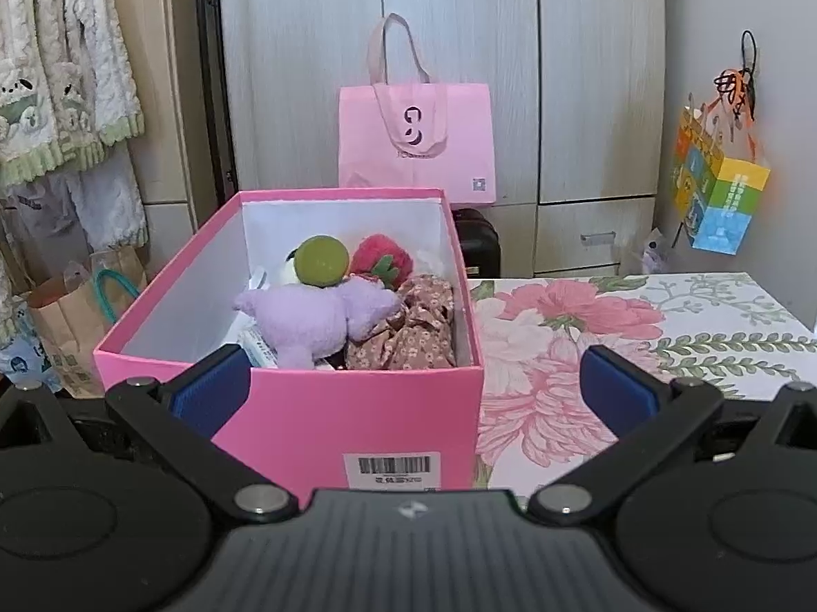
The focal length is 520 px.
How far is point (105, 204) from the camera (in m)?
1.118
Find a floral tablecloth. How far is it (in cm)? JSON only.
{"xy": [569, 334], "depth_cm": 43.4}
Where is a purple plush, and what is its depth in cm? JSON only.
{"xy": [306, 317], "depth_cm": 34.1}
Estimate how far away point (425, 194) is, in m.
0.481
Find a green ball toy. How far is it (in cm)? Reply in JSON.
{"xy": [323, 260], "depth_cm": 37.4}
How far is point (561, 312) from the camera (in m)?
0.473
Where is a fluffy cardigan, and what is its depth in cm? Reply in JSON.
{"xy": [23, 58], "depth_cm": 72.1}
